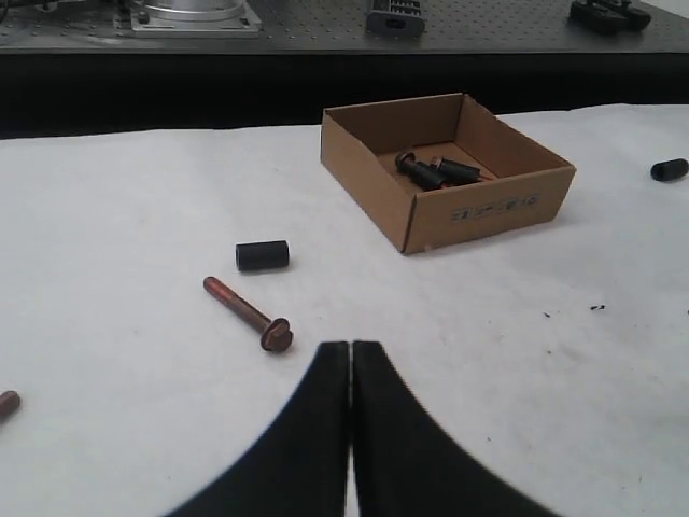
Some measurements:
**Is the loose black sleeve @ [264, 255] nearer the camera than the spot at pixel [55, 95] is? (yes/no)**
Yes.

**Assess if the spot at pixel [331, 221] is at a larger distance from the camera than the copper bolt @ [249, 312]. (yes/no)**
Yes.

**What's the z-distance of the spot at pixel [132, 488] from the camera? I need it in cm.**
22.9 centimeters.

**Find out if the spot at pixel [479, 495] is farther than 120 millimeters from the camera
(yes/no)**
No.

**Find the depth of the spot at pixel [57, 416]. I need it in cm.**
25.2 centimeters.

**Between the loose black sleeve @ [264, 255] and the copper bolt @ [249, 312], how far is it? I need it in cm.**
5.1 centimeters.

